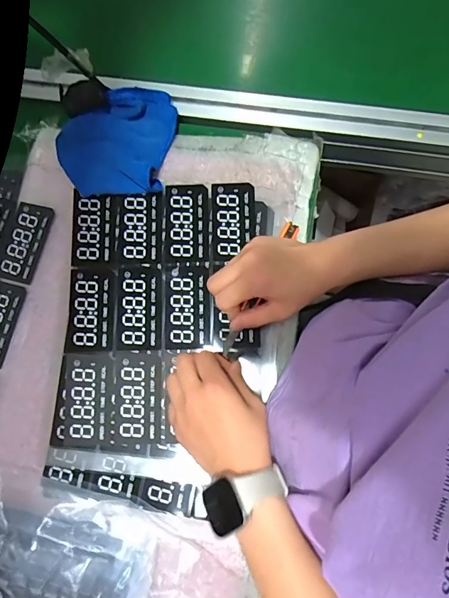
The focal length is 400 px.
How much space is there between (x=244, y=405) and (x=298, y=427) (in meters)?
0.05

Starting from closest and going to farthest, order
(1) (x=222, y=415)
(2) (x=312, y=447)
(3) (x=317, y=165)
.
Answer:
(2) (x=312, y=447) → (1) (x=222, y=415) → (3) (x=317, y=165)

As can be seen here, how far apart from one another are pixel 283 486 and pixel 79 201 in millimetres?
360

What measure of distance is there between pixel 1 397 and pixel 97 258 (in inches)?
7.01

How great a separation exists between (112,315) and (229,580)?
0.28m

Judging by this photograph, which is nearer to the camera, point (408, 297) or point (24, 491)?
point (408, 297)

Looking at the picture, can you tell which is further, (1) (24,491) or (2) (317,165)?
(2) (317,165)

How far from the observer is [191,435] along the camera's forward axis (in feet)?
1.14

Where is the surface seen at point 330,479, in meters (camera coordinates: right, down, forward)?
(0.073, 0.124, 0.274)

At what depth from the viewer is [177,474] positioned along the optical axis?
0.40 metres

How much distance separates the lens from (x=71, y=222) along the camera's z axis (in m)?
0.45

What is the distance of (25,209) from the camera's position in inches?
17.86

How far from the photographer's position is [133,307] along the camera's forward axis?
1.411 feet

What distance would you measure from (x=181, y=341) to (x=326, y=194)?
84.9 centimetres

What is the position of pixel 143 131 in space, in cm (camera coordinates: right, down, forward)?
(-9.2, -19.0, 45.1)

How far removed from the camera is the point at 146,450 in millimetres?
404

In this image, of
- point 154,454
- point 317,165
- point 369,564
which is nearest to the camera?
point 369,564

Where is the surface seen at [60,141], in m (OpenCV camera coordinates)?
(-0.190, -0.182, 0.459)

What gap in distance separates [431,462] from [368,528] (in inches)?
2.04

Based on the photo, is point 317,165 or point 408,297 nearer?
point 408,297

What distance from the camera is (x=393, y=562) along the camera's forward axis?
0.609 ft

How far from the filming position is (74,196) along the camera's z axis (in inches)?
17.74

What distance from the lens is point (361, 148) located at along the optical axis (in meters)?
0.49
